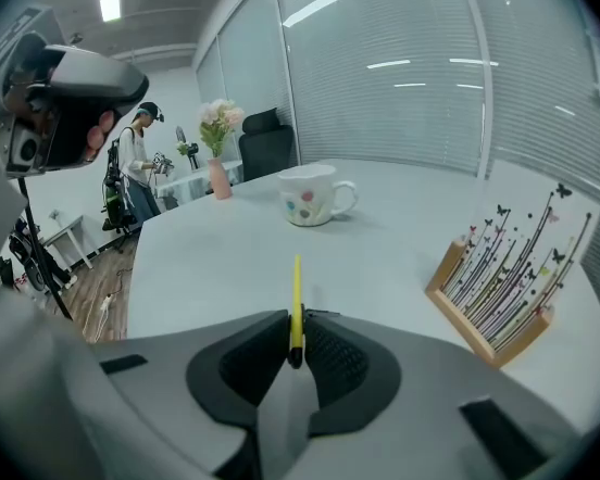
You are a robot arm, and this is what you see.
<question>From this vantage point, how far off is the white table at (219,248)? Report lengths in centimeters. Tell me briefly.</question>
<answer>The estimated depth of the white table at (219,248) from the camera is 26.1 centimeters.</answer>
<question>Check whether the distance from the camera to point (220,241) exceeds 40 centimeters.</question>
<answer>Nope</answer>
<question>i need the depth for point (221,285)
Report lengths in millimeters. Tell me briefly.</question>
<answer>The camera is separated from point (221,285) by 192 millimeters.</answer>
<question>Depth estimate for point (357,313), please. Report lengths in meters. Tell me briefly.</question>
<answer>Relative to the camera, point (357,313) sits at a depth of 0.144 meters.</answer>
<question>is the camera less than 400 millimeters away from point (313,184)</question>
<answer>Yep</answer>
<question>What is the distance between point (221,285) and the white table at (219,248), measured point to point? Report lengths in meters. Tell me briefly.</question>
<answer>A straight line from point (221,285) to the white table at (219,248) would be 0.090 meters long.</answer>
